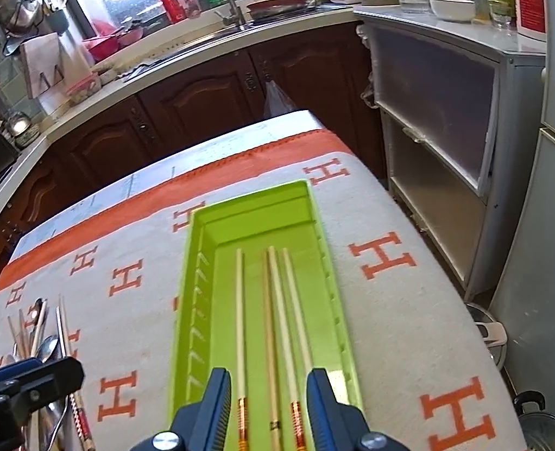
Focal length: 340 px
The range from the camera to the point at column 212, row 398 is 0.094m.
The range from the camera to the point at column 140, row 21 is 1.227m.
The range from the camera to the point at column 2, row 171 is 0.820m.
The range from the camera to the point at column 168, row 106 is 0.965m.
The range from the camera to the point at column 317, row 136 is 0.463m.
The range from the camera to the point at column 322, row 312 is 0.248m.
distance from the point at column 317, row 136 to the point at column 56, row 383 is roughly 0.430m
From the viewpoint of this photo, the point at column 56, row 383 is 0.114m away.
